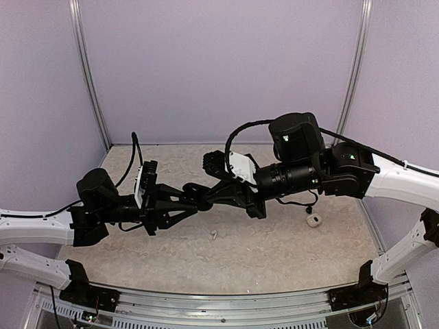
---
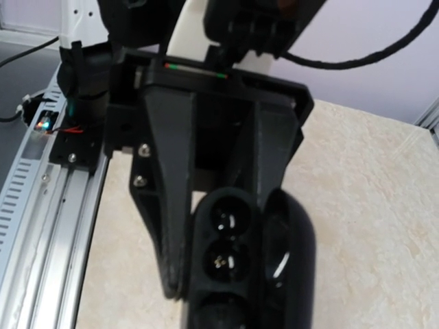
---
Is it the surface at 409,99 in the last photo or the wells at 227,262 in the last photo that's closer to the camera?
The wells at 227,262 in the last photo

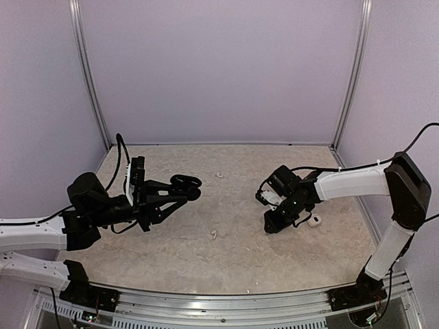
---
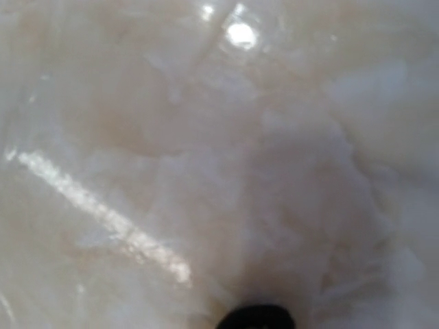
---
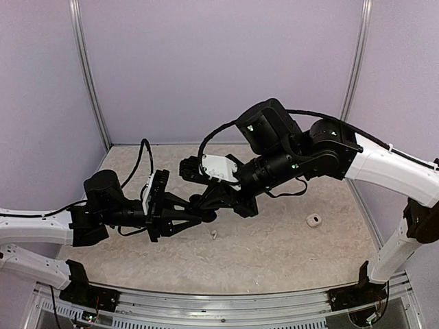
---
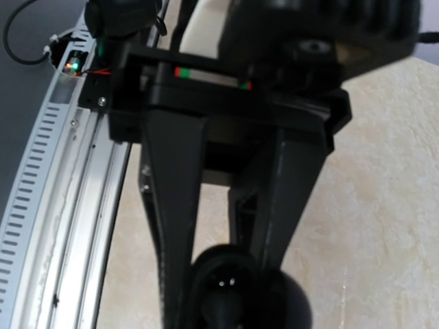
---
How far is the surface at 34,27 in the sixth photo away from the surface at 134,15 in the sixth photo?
About 23.3cm

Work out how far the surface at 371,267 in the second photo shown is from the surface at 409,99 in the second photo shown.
About 49.5cm

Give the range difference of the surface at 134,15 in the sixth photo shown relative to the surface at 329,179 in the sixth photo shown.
About -9.4cm

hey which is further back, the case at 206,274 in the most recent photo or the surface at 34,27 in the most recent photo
The surface at 34,27 in the most recent photo

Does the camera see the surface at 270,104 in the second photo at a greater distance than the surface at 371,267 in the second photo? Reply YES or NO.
NO

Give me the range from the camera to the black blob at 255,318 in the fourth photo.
About 10.1cm

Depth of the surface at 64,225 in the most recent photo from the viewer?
About 38.1cm

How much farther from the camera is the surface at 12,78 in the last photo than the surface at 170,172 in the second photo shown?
32.8cm

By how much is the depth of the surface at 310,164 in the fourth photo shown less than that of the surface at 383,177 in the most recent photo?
40.1cm

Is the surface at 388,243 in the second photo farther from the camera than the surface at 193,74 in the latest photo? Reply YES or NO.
YES

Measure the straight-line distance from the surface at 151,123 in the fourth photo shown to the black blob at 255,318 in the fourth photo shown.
About 6.7cm

